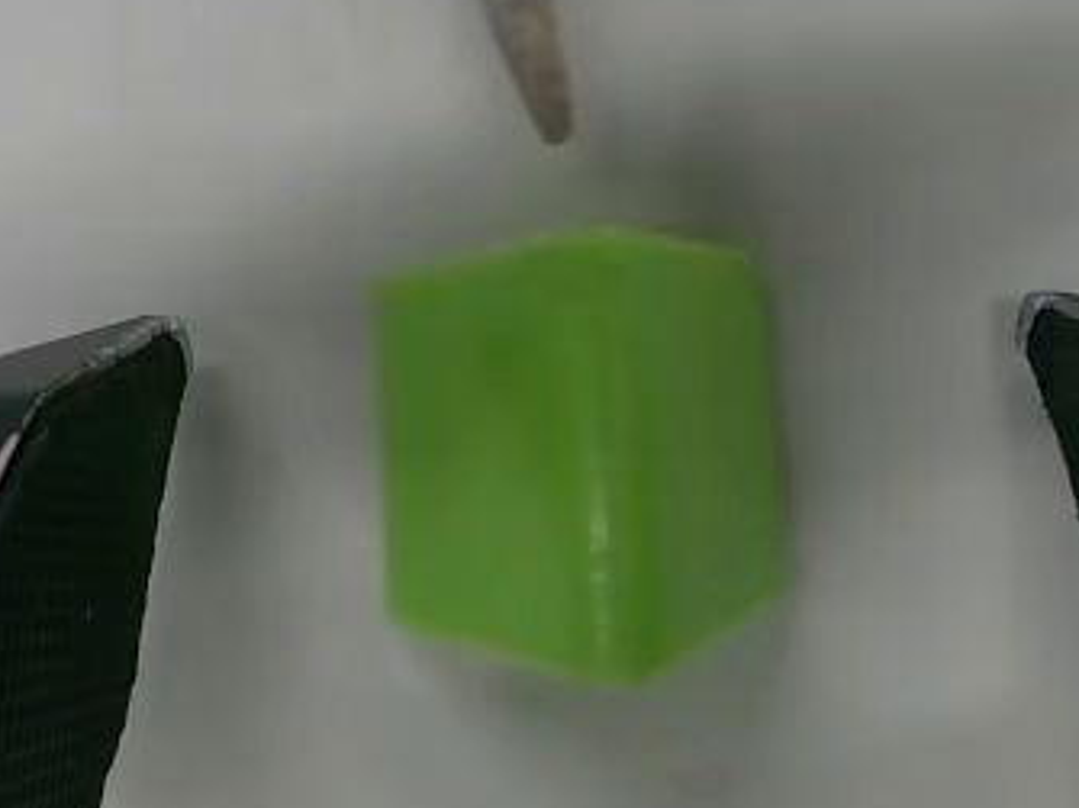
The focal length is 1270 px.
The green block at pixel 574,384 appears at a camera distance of 8.1cm.
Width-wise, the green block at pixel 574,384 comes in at 3.1cm.
